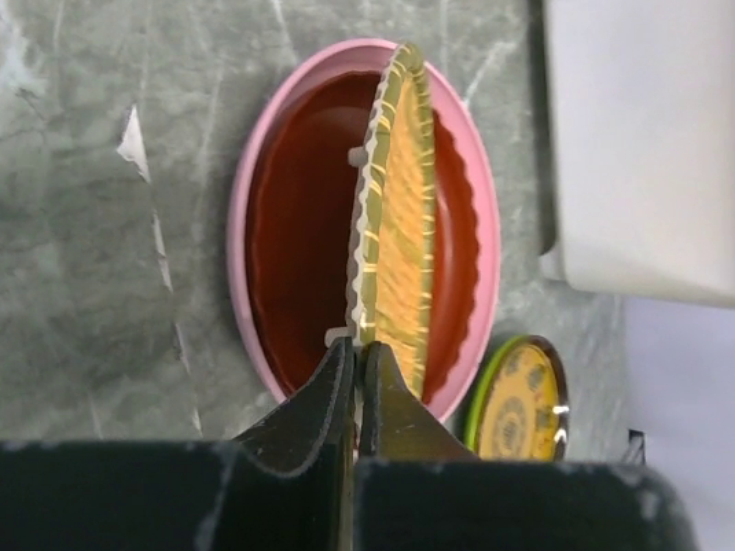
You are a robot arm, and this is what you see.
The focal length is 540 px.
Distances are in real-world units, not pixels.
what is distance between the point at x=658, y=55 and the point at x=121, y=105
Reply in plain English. My estimate is 33.7 centimeters.
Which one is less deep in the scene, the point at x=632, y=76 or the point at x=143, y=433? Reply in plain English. The point at x=143, y=433 sits closer.
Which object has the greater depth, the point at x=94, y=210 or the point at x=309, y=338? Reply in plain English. The point at x=309, y=338 is further away.
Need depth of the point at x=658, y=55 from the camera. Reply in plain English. About 35.4 centimeters.
